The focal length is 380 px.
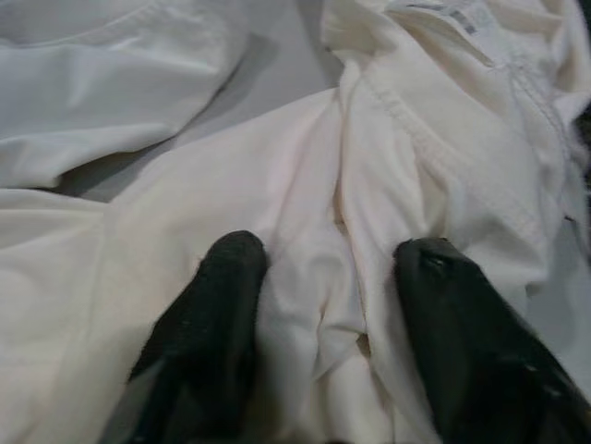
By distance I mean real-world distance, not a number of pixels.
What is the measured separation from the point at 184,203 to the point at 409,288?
0.08m

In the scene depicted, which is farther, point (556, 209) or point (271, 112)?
point (271, 112)

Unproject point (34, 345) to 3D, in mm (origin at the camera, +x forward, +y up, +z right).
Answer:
(103, -33, -73)

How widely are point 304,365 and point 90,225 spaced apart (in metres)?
0.10

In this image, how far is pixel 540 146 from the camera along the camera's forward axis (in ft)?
0.40

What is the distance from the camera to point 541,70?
14.1cm

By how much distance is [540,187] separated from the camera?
0.11m

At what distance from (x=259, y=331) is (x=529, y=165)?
92mm

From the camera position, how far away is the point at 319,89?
0.16 meters

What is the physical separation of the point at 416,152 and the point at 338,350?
6.5 cm

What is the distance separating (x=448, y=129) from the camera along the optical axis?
117 mm

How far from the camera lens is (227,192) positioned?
0.401 ft

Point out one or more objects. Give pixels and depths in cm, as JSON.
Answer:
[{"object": "white fabric", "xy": [323, 185], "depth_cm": 11.4}]

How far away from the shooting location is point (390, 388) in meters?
0.08

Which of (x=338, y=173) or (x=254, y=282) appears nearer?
(x=254, y=282)

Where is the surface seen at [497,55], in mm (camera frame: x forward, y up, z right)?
(131, 60, 70)

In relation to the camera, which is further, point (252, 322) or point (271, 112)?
point (271, 112)

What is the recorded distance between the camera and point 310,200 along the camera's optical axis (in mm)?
111
